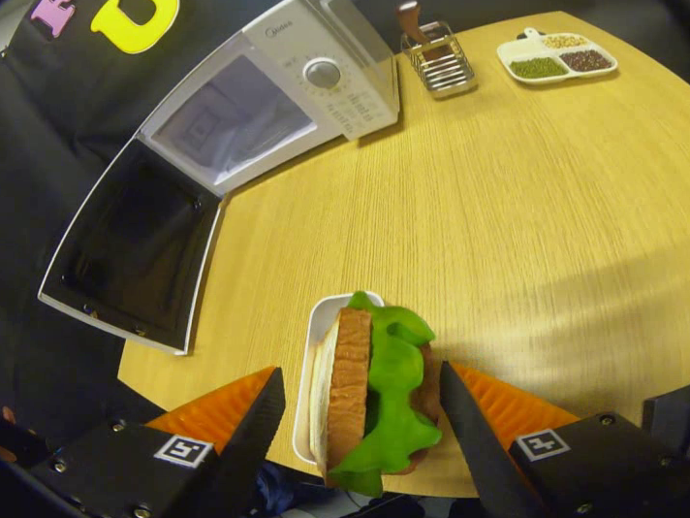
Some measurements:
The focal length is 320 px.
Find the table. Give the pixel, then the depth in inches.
[559, 207], 8.3 inches
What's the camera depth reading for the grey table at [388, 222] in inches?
No grey table in view.
